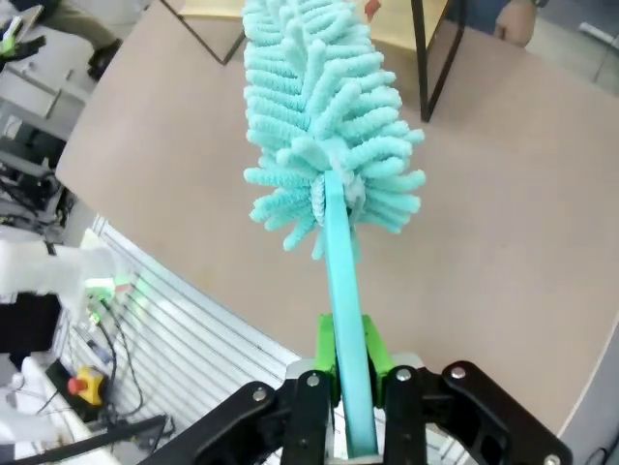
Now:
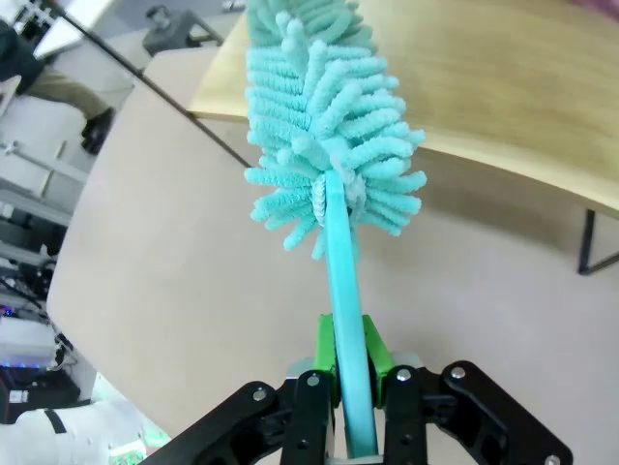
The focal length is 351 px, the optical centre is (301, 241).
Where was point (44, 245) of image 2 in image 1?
[46, 158]
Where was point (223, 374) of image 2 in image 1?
[179, 191]
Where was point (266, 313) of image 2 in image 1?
[212, 149]
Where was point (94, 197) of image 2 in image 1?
[106, 89]
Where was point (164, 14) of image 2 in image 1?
out of view
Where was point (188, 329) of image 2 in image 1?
[161, 165]
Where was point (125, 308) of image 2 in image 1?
[119, 158]
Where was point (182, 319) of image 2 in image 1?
[158, 158]
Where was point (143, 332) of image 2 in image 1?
[130, 172]
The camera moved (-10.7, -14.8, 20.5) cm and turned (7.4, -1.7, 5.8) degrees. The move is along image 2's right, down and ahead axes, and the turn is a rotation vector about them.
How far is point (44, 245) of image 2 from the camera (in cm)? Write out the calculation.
Match in image 1: (46, 158)
Lens distortion: too large to triangulate
Depth by eye ≈ 163.2 cm
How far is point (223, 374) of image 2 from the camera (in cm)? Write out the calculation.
Match in image 1: (179, 191)
Lens distortion: too large to triangulate
Depth by eye ≈ 39.0 cm
